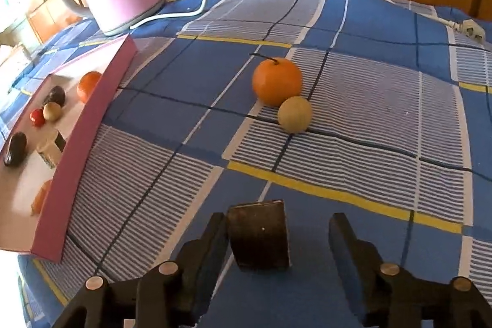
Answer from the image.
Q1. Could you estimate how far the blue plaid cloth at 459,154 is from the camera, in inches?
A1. 6.3 inches

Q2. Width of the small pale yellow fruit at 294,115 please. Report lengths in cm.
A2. 2.4 centimetres

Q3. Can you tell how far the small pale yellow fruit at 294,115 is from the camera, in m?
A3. 0.179 metres

